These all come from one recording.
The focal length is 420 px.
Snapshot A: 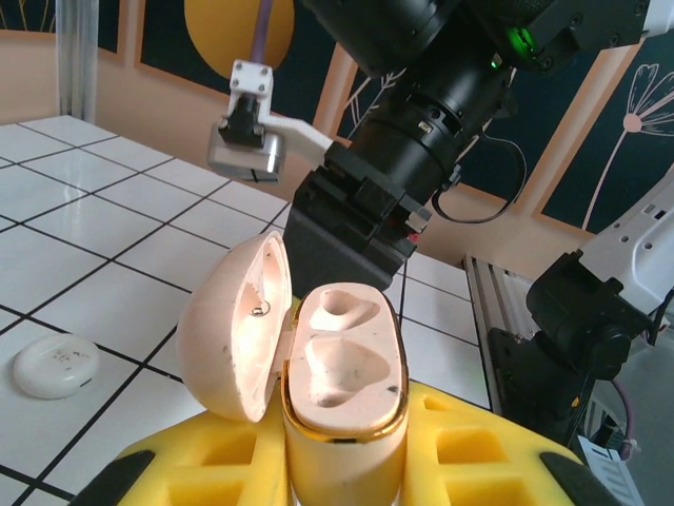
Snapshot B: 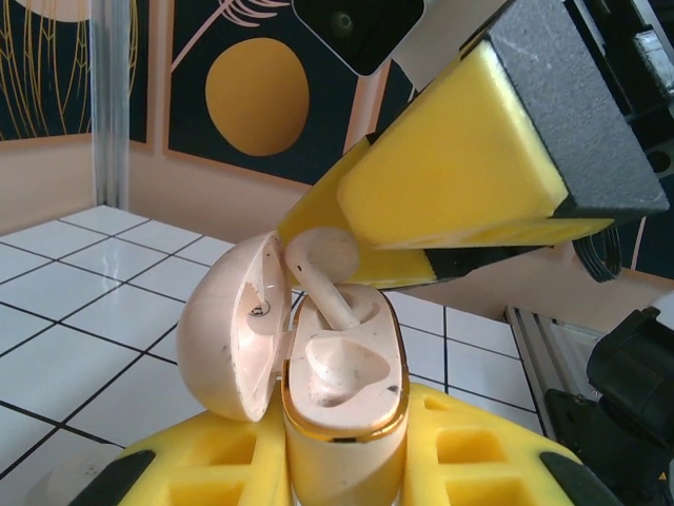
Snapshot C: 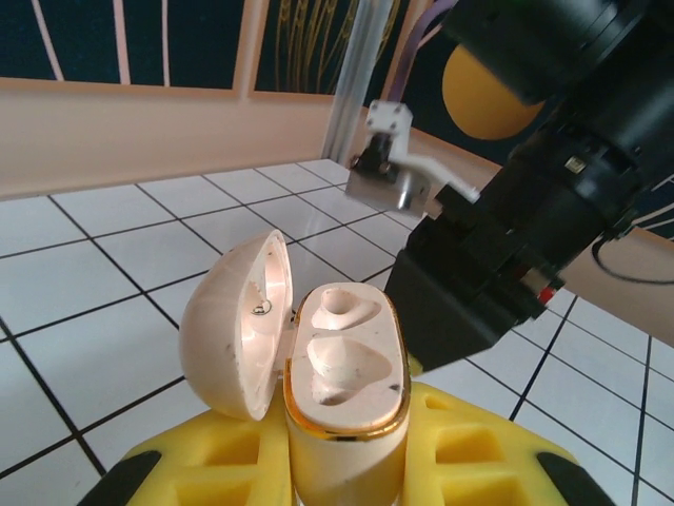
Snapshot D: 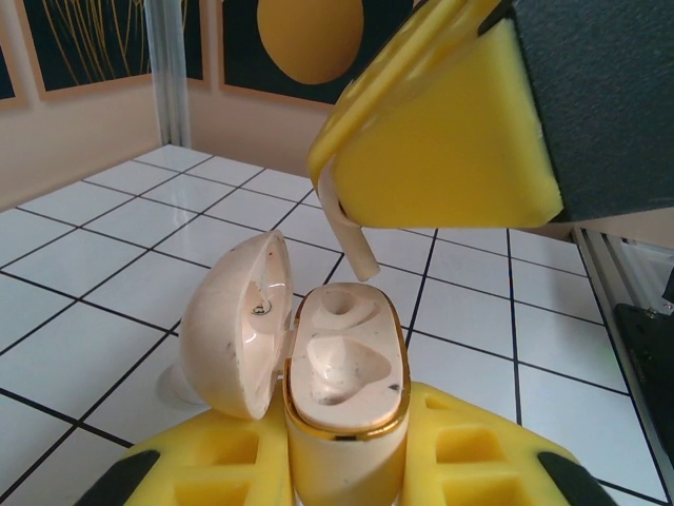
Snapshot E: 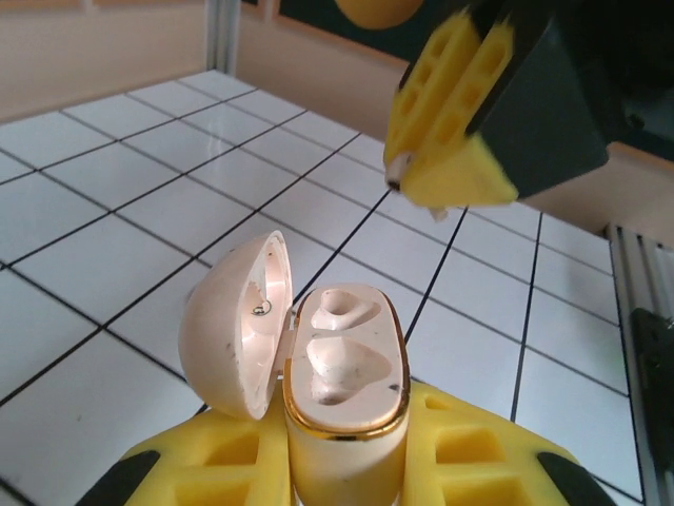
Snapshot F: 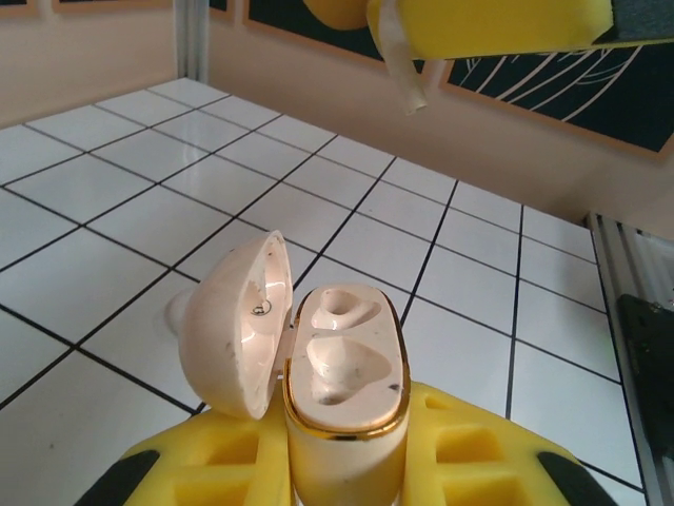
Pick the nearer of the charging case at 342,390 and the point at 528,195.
The charging case at 342,390.
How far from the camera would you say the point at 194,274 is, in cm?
36.3 cm.
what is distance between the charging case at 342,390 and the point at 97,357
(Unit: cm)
26.9 cm.
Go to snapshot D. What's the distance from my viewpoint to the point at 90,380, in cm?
31.5 cm.
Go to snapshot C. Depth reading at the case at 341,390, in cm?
7.5 cm.
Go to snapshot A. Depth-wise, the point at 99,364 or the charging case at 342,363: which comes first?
The charging case at 342,363.
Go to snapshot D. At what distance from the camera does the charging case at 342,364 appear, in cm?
8.0 cm.
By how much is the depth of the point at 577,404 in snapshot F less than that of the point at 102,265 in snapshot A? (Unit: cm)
5.9 cm.
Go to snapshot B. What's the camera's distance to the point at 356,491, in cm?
6.7 cm.
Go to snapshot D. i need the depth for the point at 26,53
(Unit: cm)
52.0 cm.
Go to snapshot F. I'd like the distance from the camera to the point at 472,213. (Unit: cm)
55.5 cm.
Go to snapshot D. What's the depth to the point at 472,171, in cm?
7.2 cm.
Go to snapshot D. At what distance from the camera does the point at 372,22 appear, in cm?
61.6 cm.
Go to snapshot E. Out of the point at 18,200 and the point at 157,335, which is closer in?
The point at 157,335.
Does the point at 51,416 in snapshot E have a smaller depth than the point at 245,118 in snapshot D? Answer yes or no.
Yes.
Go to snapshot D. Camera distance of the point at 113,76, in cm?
65.1 cm.
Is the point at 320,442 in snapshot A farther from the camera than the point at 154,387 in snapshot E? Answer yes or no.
No.
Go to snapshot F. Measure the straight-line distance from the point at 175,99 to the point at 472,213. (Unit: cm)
47.7 cm.
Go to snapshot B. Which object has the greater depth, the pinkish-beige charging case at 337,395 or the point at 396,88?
The point at 396,88.
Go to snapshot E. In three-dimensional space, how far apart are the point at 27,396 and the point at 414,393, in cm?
27.8 cm.
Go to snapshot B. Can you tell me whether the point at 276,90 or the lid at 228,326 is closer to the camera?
The lid at 228,326.
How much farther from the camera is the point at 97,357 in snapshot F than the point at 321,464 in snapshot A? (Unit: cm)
22.0 cm.
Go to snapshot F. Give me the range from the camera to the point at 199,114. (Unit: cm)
61.6 cm.
